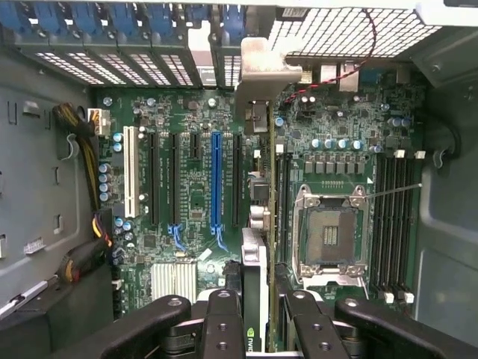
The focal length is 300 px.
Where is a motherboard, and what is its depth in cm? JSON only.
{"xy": [187, 176], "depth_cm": 29.0}
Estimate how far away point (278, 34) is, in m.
0.205
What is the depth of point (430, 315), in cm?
28.2
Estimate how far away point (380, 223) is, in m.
0.298
